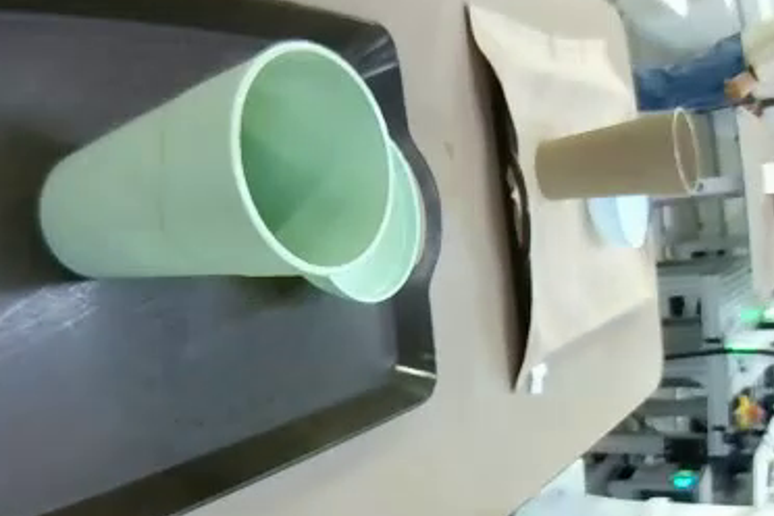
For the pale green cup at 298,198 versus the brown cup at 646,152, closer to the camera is the pale green cup.
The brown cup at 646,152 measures 3 inches across.
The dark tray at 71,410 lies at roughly 14 inches from the camera.
